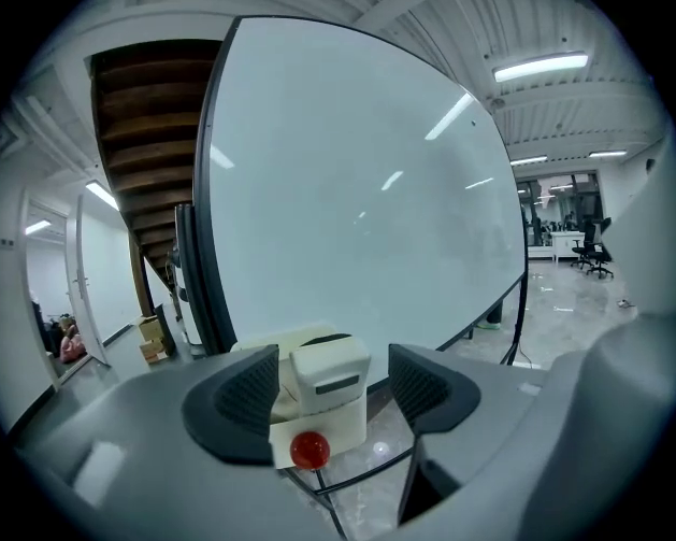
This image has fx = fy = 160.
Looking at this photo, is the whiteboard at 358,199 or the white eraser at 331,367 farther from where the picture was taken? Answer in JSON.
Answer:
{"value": "whiteboard"}
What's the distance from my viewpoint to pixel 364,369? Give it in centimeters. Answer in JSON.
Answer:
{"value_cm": 11}
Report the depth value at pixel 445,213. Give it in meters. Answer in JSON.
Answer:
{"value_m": 0.29}
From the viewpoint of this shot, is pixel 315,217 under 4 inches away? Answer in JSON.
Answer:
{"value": false}
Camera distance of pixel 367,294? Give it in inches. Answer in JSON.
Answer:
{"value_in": 9}
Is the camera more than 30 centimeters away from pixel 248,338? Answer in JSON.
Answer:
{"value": false}
